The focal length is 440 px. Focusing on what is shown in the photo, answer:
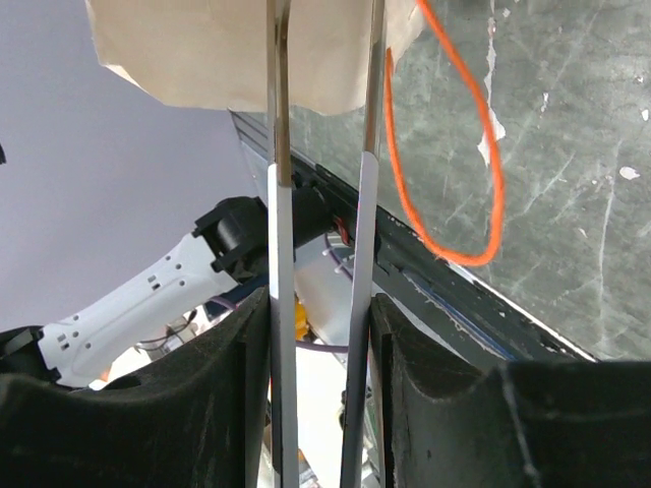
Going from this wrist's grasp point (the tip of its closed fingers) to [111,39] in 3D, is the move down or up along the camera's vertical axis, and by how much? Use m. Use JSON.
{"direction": "up", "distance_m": 0.101}

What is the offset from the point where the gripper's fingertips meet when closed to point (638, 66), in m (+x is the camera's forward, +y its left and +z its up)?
(0.022, -0.126, 0.090)

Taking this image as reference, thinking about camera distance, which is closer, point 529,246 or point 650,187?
point 650,187

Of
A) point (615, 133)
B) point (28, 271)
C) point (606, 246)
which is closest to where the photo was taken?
point (615, 133)

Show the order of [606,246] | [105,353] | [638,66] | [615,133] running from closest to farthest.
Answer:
[638,66], [615,133], [606,246], [105,353]

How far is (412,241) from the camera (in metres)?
0.410

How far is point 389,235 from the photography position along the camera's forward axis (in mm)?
446

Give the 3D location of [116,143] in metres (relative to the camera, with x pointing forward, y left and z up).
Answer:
(0.659, 0.308, 0.148)

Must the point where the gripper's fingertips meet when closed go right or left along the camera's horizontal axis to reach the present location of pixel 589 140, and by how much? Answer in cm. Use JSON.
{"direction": "right", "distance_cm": 12.7}

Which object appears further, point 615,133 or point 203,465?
point 615,133

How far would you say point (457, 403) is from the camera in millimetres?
43

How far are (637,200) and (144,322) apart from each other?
16.96 inches

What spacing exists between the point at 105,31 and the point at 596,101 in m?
0.213

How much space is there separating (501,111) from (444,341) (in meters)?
0.268

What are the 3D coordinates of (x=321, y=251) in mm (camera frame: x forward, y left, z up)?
(645, 5, -11)

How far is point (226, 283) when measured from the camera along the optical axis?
18.57 inches

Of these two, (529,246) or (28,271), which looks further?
(28,271)

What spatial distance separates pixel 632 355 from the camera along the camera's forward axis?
0.247 meters

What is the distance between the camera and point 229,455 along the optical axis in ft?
0.255

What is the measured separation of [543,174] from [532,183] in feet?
0.035

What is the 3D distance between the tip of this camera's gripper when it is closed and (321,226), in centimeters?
37.7

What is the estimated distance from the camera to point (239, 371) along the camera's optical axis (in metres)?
0.086

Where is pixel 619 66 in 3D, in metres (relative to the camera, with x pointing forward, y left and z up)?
(0.178, -0.123, 0.074)

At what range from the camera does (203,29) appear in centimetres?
18.8

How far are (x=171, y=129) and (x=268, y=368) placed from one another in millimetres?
652

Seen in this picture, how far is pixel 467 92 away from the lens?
0.259 metres

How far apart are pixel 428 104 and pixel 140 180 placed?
54.4 cm
